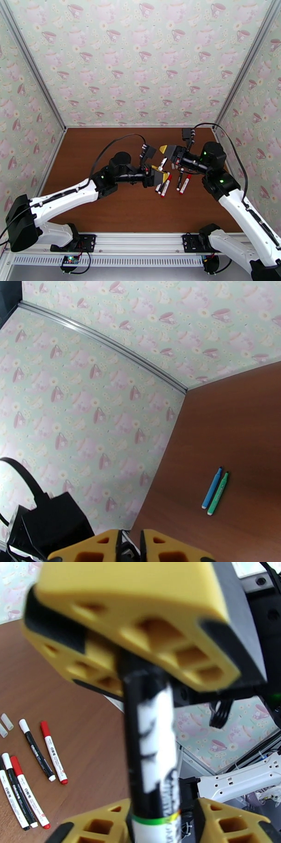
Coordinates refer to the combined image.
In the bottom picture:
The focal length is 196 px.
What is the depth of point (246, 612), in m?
0.04
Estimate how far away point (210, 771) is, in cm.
73.2
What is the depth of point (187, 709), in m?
0.65
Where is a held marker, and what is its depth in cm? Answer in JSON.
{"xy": [154, 747], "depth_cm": 4.9}
